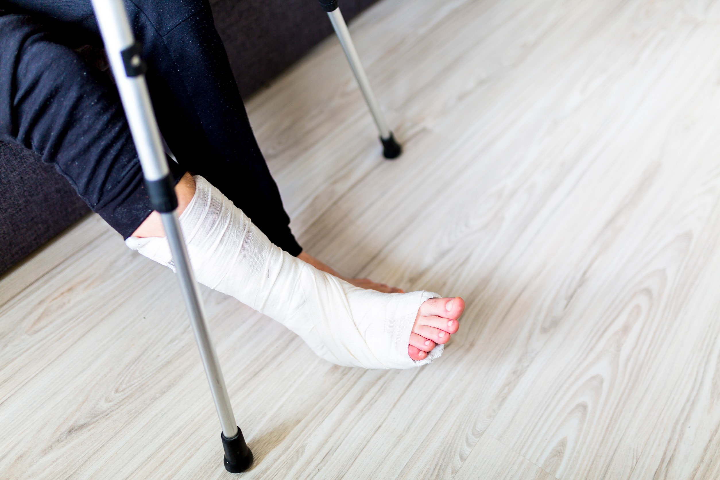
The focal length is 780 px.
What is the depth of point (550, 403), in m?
1.083
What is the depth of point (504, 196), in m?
1.366
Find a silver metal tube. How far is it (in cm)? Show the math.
Position in the image: (199, 324)
Opposite edges: (168, 214), (231, 436)
Span in the image = √((231 - 168)² + (436 - 214)²) = 231 px
True span ≈ 27.0 cm
Depth = focal length · true span / span in the image = 780 · 27.0 / 231 = 91.2 cm
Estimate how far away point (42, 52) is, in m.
0.955
